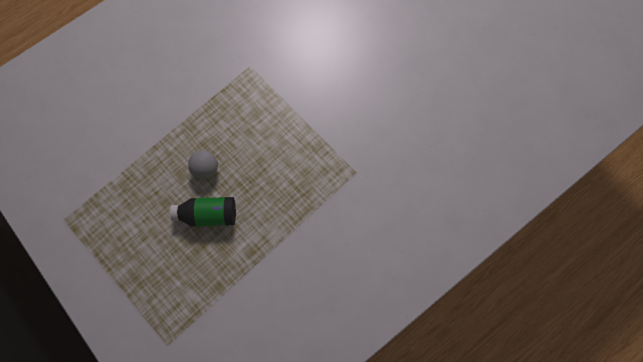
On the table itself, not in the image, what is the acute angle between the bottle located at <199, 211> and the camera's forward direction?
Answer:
88°.
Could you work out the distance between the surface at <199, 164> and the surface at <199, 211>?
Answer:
9.1 cm.
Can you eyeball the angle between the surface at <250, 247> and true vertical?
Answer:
90°.
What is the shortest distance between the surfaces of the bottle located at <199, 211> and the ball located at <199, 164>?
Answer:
3.8 cm.
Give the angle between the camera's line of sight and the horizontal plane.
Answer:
74°.
